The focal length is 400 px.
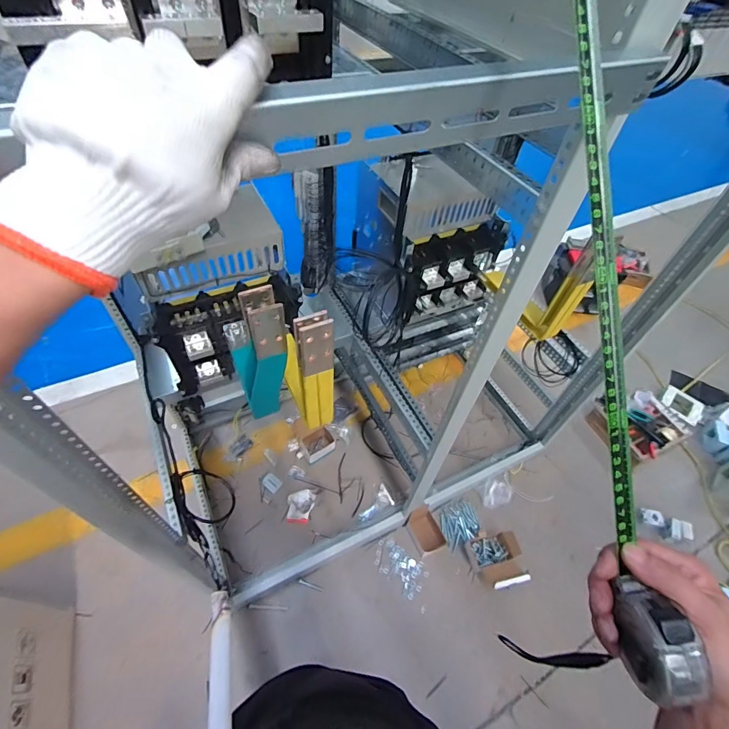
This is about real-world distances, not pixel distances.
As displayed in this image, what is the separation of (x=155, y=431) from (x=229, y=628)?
0.755m

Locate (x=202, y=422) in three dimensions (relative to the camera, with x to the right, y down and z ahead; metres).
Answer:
(-0.702, 0.250, 1.727)

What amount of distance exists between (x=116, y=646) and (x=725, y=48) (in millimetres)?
2111

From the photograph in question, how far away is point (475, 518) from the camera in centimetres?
161.2

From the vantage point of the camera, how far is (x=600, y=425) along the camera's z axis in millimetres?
1892

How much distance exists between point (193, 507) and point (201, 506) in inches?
1.27

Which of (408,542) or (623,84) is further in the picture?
(408,542)

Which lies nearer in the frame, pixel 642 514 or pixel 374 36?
pixel 374 36

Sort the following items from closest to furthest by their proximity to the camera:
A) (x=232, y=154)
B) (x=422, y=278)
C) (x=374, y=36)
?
(x=232, y=154)
(x=374, y=36)
(x=422, y=278)

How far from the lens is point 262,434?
173.3cm

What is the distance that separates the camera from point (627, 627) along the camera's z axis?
0.900ft

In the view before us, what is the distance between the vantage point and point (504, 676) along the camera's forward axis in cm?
131.3

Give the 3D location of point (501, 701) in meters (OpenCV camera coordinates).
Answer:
(0.444, 1.093, 1.289)

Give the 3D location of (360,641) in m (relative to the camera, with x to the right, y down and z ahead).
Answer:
(-0.015, 0.939, 1.346)

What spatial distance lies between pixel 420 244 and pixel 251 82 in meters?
1.030

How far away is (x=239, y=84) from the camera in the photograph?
8.65 inches

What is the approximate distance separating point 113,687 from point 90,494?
1131 millimetres

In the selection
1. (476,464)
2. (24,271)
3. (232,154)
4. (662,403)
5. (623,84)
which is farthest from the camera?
(662,403)

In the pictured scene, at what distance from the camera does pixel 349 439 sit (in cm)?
177.1

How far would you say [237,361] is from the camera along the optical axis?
3.193 ft

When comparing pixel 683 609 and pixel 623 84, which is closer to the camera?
pixel 683 609

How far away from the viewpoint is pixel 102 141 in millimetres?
188

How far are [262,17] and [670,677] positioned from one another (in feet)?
2.760
